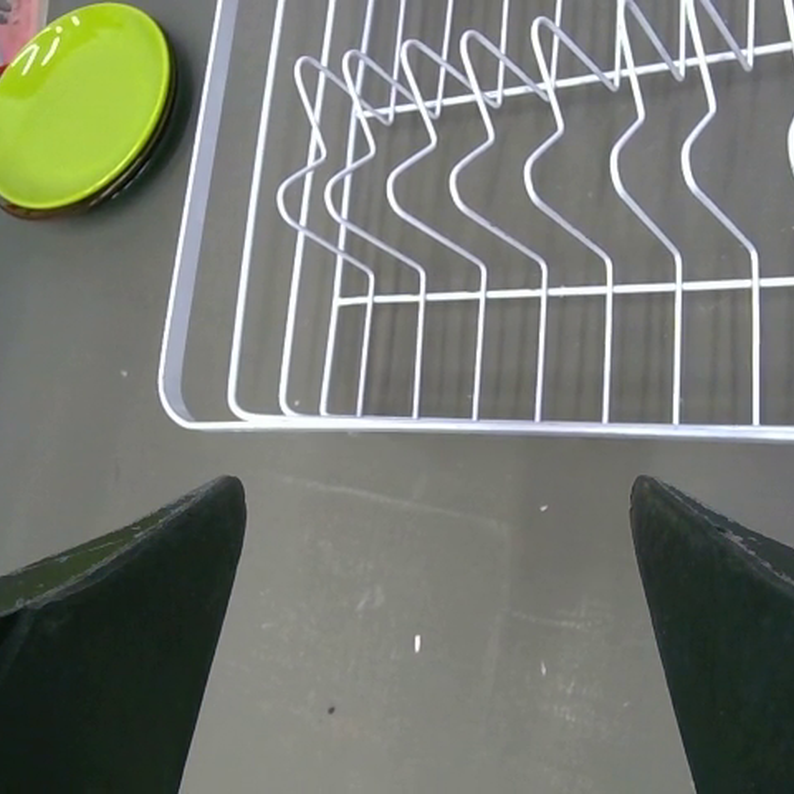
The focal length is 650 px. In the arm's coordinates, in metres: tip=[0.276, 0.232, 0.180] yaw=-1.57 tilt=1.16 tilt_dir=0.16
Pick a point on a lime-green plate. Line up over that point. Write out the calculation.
Lime-green plate: at (76, 106)
Spot straight below the gripper: (563, 531)
Error right in the picture ≈ -0.315 m
Error up in the picture ≈ 0.288 m
Picture right, in the arm's axes = (cos(yaw), sin(yaw)) = (cos(-1.57), sin(-1.57)) = (0.001, -1.000)
Picture up, in the arm's axes = (-sin(yaw), cos(yaw)) = (1.000, 0.001)
Move = error right × picture right + error up × picture up = -0.315 × (0.001, -1.000) + 0.288 × (1.000, 0.001) = (0.288, 0.315) m
New position = tip + move = (0.276, 0.232) + (0.288, 0.315) = (0.564, 0.547) m
Distance to move = √(0.288² + 0.315²) = 0.427 m
Lined up before the move (within 0.02 m)? 0.427 ≥ 0.02, so no
